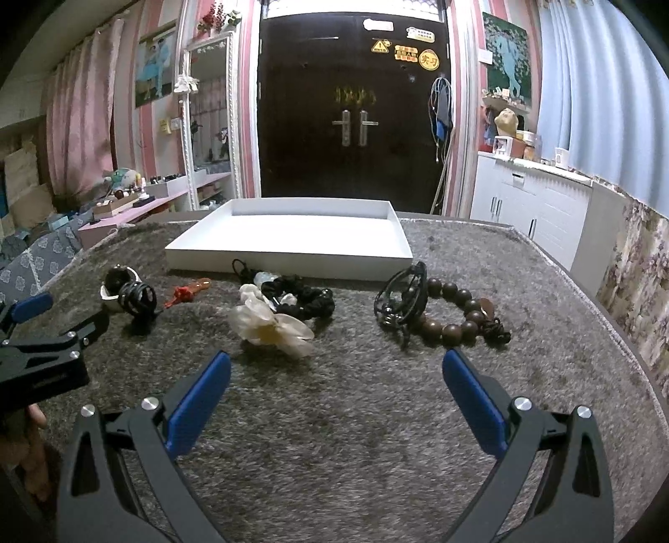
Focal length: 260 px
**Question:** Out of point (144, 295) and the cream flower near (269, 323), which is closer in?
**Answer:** The cream flower near (269, 323).

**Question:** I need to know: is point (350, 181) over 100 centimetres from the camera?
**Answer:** Yes.

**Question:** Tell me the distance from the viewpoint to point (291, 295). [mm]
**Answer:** 248 millimetres.

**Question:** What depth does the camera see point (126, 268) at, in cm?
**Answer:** 26.5 centimetres.

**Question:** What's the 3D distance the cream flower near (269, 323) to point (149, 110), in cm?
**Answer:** 217.6 centimetres.

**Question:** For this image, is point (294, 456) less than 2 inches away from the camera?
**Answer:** No.

